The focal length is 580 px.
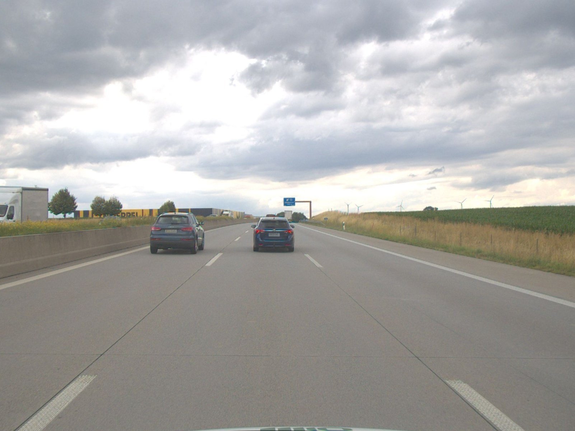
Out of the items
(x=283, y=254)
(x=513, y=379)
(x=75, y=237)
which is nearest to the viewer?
(x=513, y=379)

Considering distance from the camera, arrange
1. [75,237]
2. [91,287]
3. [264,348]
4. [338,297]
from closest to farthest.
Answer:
1. [264,348]
2. [338,297]
3. [91,287]
4. [75,237]

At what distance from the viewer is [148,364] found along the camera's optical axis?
589 cm

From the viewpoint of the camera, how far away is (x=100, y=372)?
18.3 ft

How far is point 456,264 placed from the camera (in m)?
18.9

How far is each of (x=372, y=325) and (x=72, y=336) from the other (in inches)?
159

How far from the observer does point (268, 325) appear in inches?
317

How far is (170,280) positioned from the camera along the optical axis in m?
13.5

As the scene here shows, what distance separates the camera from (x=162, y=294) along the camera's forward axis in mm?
11151

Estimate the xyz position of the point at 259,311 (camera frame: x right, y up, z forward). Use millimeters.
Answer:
(-443, -1456, 9188)

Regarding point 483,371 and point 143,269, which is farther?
point 143,269

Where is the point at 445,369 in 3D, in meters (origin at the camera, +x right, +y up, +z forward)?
(1.60, -1.48, 5.92)

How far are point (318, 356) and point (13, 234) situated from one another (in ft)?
43.2

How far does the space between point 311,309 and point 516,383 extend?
455 centimetres

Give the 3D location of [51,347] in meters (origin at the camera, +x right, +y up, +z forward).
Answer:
(-2.71, -1.44, 6.61)

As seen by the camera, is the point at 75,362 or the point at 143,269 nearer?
the point at 75,362

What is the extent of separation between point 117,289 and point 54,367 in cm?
617

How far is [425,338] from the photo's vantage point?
7.37 metres

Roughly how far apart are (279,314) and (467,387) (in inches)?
160

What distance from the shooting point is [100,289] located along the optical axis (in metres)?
11.6

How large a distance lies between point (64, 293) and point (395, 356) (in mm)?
7081

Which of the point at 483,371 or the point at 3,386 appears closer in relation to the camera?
the point at 3,386

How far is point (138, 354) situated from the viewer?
20.8 ft
